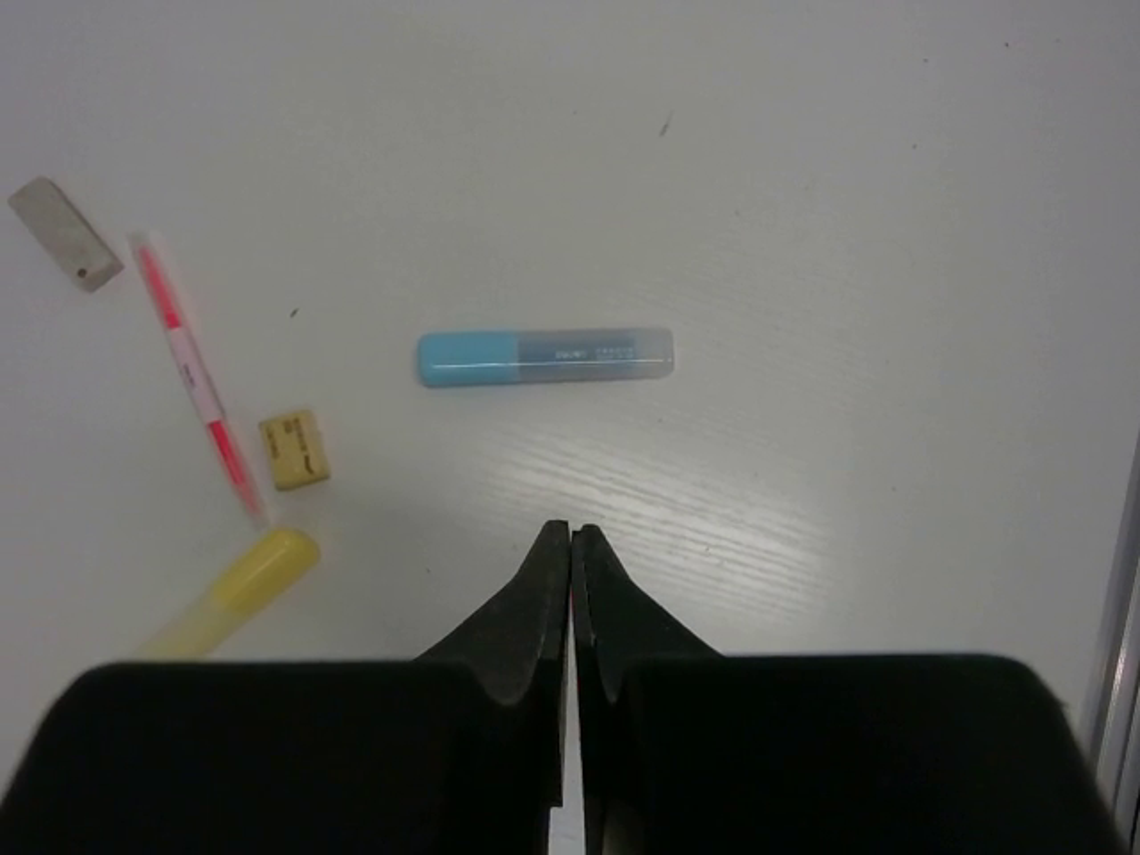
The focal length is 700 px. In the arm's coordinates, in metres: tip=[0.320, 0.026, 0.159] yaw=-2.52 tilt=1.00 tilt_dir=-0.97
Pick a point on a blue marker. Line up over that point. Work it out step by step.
Blue marker: pixel (563, 355)
Where the gripper would land: (563, 540)
Gap right in the image ~ 0.001 m
Gap up in the image ~ 0.084 m
Image right, in the arm's axes = (cos(yaw), sin(yaw)) = (cos(-2.52), sin(-2.52)) = (-0.813, -0.582)
Image up, in the arm's axes = (-sin(yaw), cos(yaw)) = (0.582, -0.813)
Move = gap right * image right + gap up * image up = 0.001 * (-0.813, -0.582) + 0.084 * (0.582, -0.813) = (0.048, -0.069) m
New position = tip + move = (0.320, 0.026) + (0.048, -0.069) = (0.368, -0.043) m
Distance to move = sqrt(0.048**2 + (-0.069)**2) = 0.084 m
Lined up already (within 0.02 m)? 0.084 >= 0.02, so no
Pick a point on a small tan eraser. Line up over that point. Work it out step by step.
Small tan eraser: pixel (291, 435)
Where the gripper would land: (563, 540)
Gap right in the image ~ -0.121 m
Gap up in the image ~ 0.047 m
Image right, in the arm's axes = (cos(yaw), sin(yaw)) = (cos(-2.52), sin(-2.52)) = (-0.813, -0.582)
Image up, in the arm's axes = (-sin(yaw), cos(yaw)) = (0.582, -0.813)
Move = gap right * image right + gap up * image up = -0.121 * (-0.813, -0.582) + 0.047 * (0.582, -0.813) = (0.126, 0.032) m
New position = tip + move = (0.320, 0.026) + (0.126, 0.032) = (0.446, 0.058) m
Distance to move = sqrt(0.126**2 + 0.032**2) = 0.130 m
Lined up already (within 0.02 m)? 0.130 >= 0.02, so no
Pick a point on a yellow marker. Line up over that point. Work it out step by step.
Yellow marker: pixel (282, 556)
Where the gripper would land: (563, 540)
Gap right in the image ~ -0.124 m
Gap up in the image ~ -0.006 m
Image right, in the arm's axes = (cos(yaw), sin(yaw)) = (cos(-2.52), sin(-2.52)) = (-0.813, -0.582)
Image up, in the arm's axes = (-sin(yaw), cos(yaw)) = (0.582, -0.813)
Move = gap right * image right + gap up * image up = -0.124 * (-0.813, -0.582) + (-0.006) * (0.582, -0.813) = (0.097, 0.077) m
New position = tip + move = (0.320, 0.026) + (0.097, 0.077) = (0.417, 0.103) m
Distance to move = sqrt(0.097**2 + 0.077**2) = 0.124 m
Lined up already (within 0.02 m)? 0.124 >= 0.02, so no
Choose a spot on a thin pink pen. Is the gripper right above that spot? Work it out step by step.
Thin pink pen: pixel (191, 369)
Where the gripper would land: (563, 540)
Gap right in the image ~ -0.172 m
Gap up in the image ~ 0.080 m
Image right, in the arm's axes = (cos(yaw), sin(yaw)) = (cos(-2.52), sin(-2.52)) = (-0.813, -0.582)
Image up, in the arm's axes = (-sin(yaw), cos(yaw)) = (0.582, -0.813)
Move = gap right * image right + gap up * image up = -0.172 * (-0.813, -0.582) + 0.080 * (0.582, -0.813) = (0.186, 0.035) m
New position = tip + move = (0.320, 0.026) + (0.186, 0.035) = (0.506, 0.061) m
Distance to move = sqrt(0.186**2 + 0.035**2) = 0.189 m
Lined up (within 0.02 m)? 0.189 >= 0.02, so no
